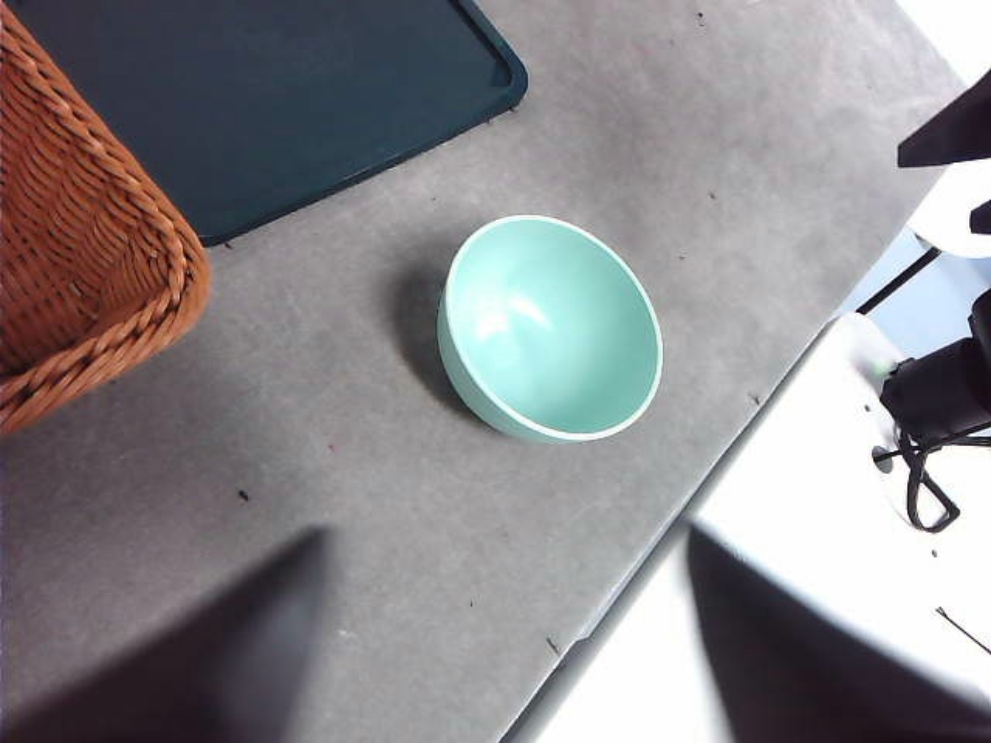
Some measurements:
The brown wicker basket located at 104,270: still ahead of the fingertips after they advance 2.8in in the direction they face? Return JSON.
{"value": true}
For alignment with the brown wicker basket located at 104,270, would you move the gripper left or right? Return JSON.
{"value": "left"}
